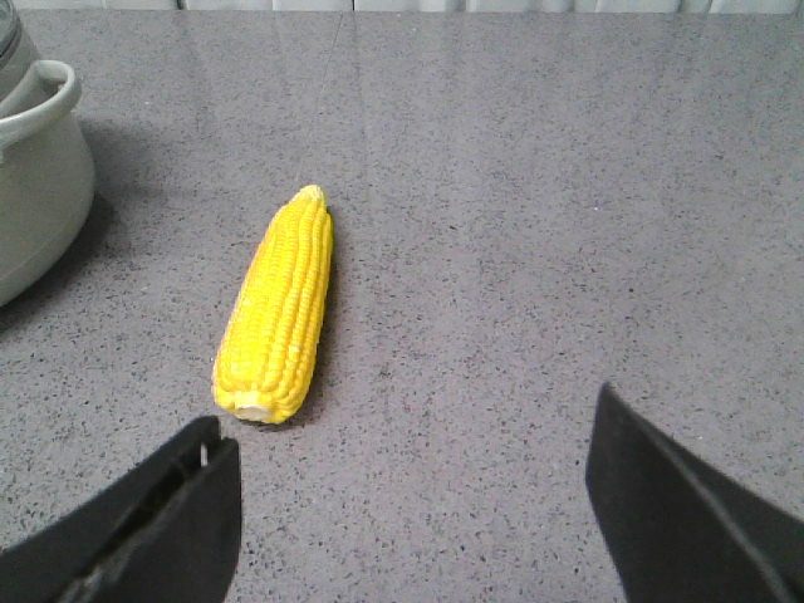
(1) Q: how far are the fingertips from the pot near 45,160, in inches? Reply in plain English.
Solution: 13.7 inches away.
(2) Sideways distance, fingertips to the corn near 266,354, in inches? Reply in plain English.
Solution: Just about 2.8 inches to the left.
(3) fingertips to the corn, forward component along the tool axis only, in inches? Reply in plain English.
Solution: Approx. 7.2 inches.
